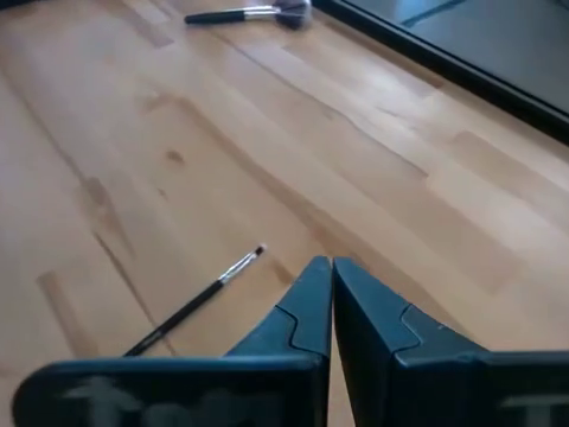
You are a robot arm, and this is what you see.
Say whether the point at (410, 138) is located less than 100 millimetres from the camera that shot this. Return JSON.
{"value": false}
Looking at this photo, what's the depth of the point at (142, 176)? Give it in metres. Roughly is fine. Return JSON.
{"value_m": 0.31}
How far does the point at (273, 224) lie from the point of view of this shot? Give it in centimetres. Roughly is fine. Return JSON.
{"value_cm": 28}
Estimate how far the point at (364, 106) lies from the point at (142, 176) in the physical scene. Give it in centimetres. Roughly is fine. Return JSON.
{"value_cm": 21}
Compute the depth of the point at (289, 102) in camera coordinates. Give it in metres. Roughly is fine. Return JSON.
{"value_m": 0.37}
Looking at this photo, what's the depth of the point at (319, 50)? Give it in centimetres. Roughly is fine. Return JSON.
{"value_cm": 43}
